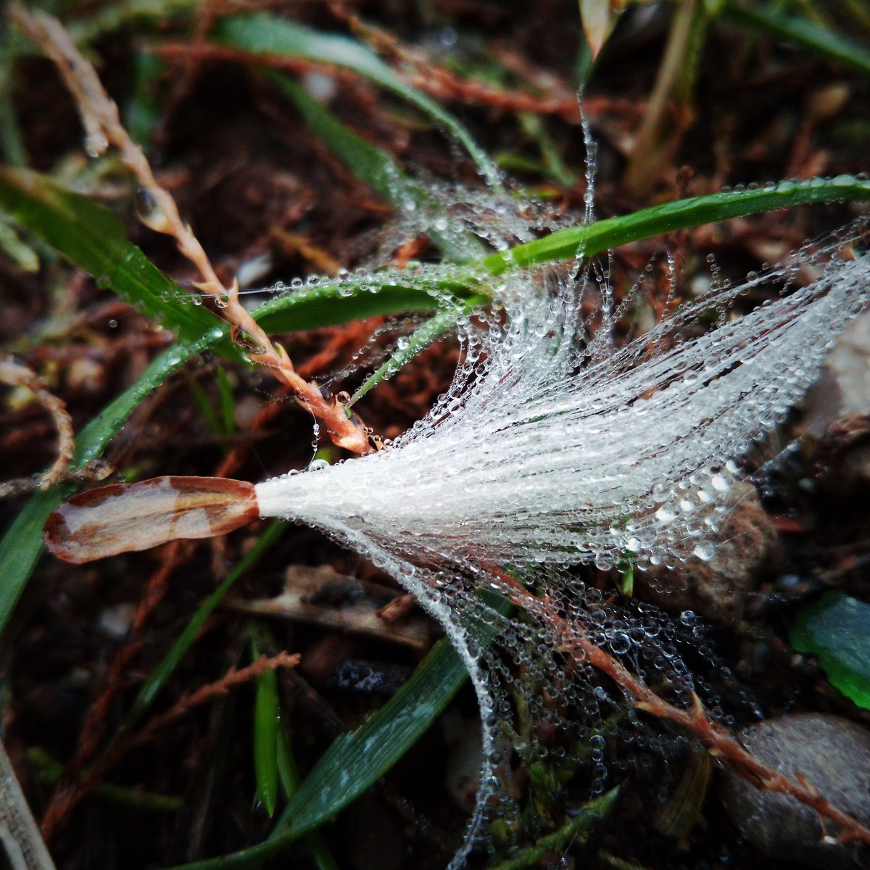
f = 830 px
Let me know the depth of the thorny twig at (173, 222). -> 3.4 cm
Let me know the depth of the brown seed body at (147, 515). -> 3.4 cm
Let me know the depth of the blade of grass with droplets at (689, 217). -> 3.7 cm
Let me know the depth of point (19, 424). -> 4.7 cm
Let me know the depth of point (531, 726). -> 3.4 cm
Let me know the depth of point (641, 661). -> 3.5 cm
